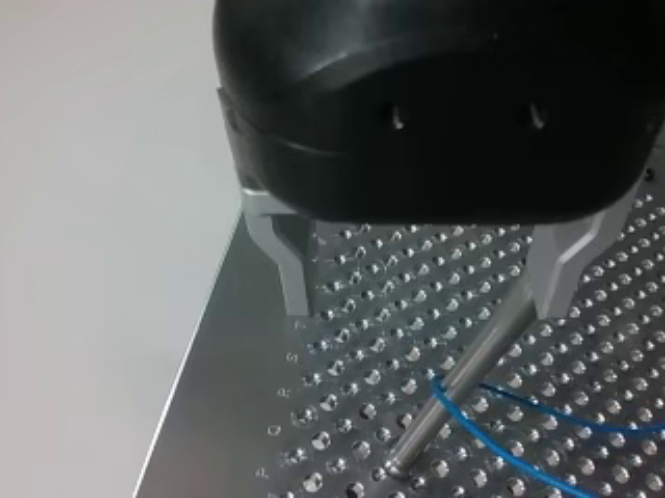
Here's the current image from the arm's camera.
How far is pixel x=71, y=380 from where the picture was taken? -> 300 mm
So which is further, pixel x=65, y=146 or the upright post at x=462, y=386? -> pixel x=65, y=146
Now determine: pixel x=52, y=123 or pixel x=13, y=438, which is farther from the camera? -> pixel x=52, y=123
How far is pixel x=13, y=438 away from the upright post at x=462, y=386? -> 193 mm
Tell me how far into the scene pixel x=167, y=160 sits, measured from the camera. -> 400 mm
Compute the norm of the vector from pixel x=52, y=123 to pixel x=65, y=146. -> 21 mm
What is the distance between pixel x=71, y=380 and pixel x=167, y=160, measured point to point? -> 154 mm
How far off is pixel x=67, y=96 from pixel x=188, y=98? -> 74 mm
